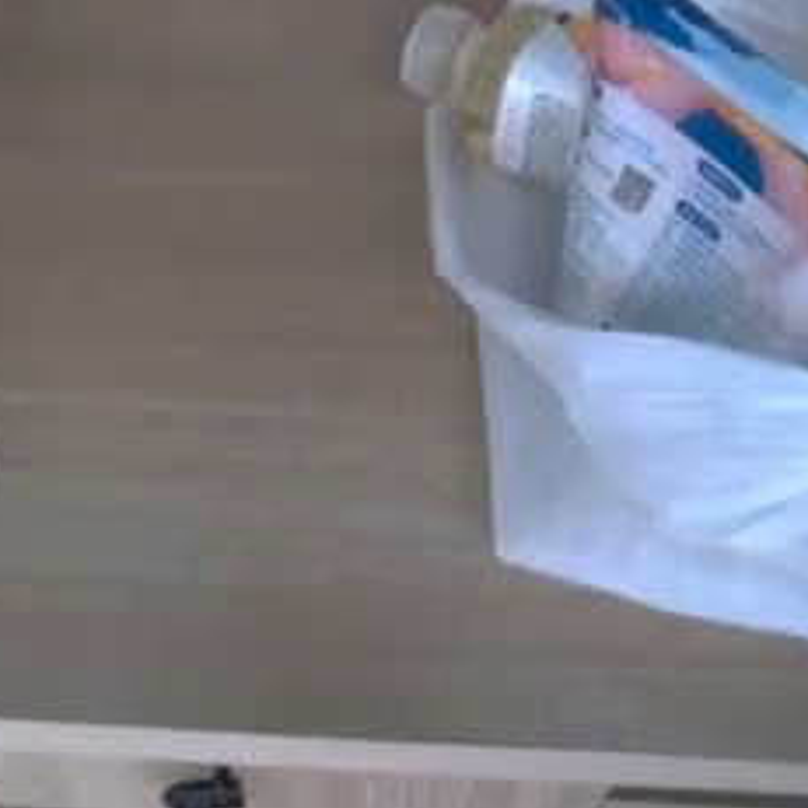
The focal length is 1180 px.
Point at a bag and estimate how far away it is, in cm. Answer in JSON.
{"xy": [680, 473], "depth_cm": 32.9}
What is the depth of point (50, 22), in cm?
55.8
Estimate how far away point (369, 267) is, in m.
0.471
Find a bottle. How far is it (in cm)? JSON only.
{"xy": [501, 71], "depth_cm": 45.9}
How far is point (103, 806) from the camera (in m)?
0.473
